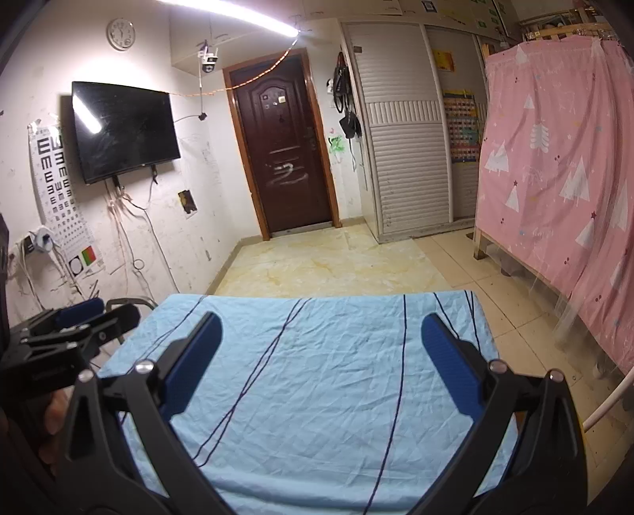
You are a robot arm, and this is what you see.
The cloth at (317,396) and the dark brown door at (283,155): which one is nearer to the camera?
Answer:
the cloth
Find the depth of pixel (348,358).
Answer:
0.9 feet
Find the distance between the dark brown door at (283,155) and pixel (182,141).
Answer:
3.6 feet
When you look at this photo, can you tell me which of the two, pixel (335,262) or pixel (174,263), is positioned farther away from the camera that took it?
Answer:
pixel (335,262)
